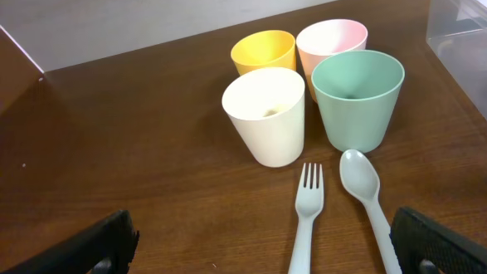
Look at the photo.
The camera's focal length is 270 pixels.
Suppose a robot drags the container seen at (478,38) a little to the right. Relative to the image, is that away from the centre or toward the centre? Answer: Away from the centre.
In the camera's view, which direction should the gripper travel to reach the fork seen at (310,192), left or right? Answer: Right.
